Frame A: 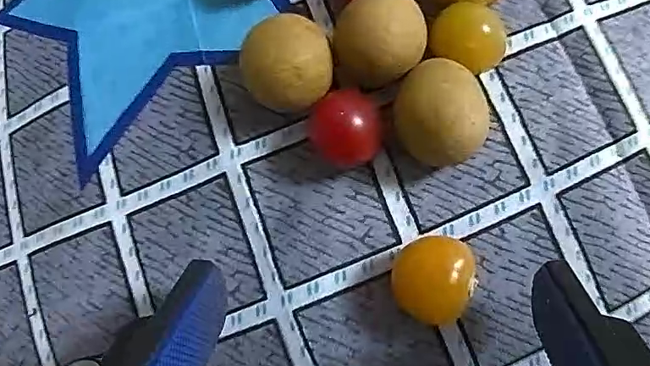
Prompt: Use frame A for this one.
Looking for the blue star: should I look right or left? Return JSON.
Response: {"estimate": "left"}

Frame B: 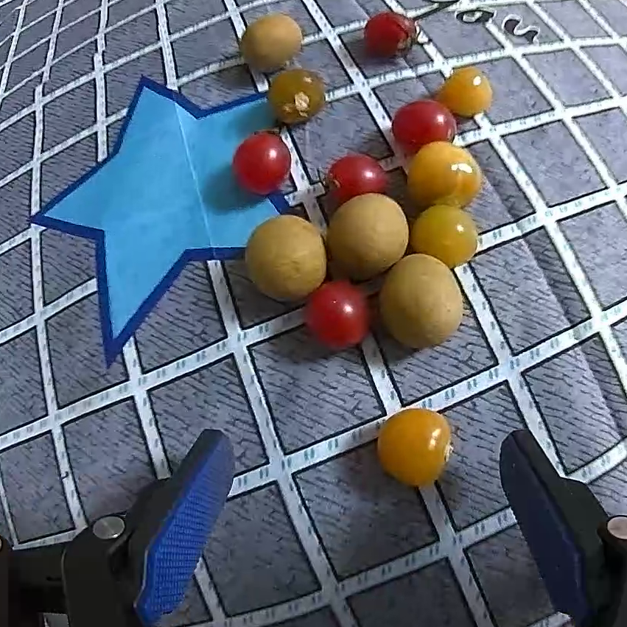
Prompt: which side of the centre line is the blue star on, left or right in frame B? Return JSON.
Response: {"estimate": "left"}

